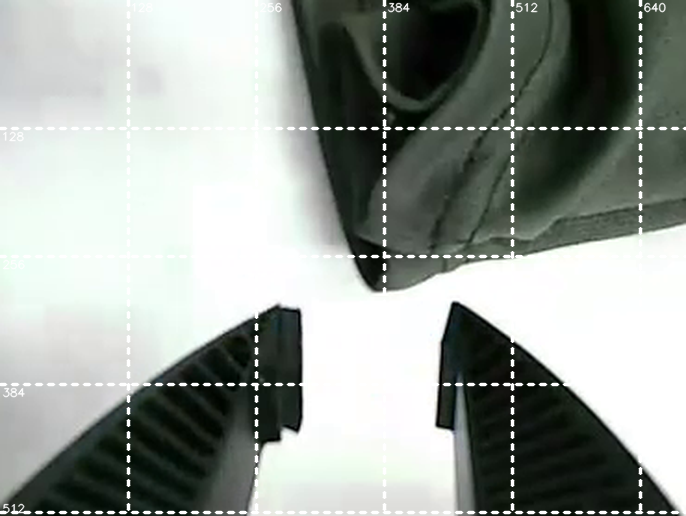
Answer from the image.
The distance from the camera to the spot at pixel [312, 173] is 0.177 meters.
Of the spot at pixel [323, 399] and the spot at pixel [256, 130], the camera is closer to the spot at pixel [256, 130].
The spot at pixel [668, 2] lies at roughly 0.158 meters from the camera.
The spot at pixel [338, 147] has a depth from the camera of 0.171 meters.
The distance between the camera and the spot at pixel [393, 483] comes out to 0.210 meters.
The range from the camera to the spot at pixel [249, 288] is 0.188 meters.
